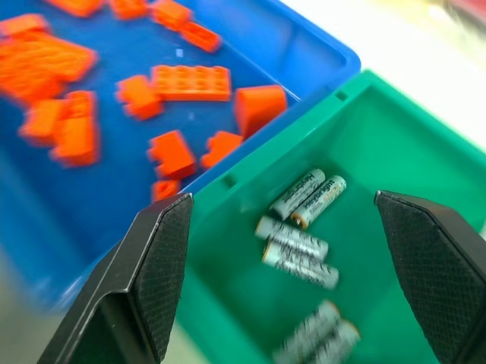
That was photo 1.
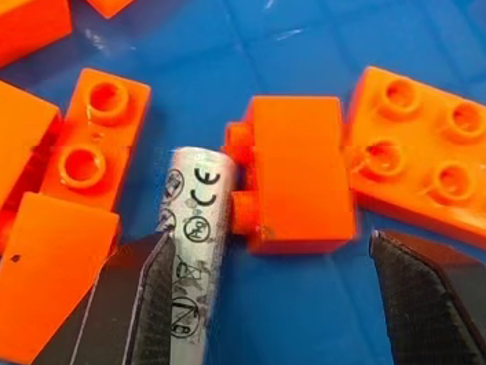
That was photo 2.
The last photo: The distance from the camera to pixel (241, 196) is 114 mm.
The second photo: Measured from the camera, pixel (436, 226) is 125 mm away.
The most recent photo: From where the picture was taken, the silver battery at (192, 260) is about 108 mm away.
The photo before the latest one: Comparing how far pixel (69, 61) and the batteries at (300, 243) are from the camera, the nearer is the batteries at (300, 243).
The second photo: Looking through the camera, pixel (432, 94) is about 131 mm away.
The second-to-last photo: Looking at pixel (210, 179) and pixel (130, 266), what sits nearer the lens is pixel (130, 266).
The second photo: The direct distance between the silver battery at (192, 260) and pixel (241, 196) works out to 17 mm.
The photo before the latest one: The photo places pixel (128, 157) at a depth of 209 mm.
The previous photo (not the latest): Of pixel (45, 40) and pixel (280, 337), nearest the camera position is pixel (280, 337).
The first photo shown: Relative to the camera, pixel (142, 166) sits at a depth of 208 mm.
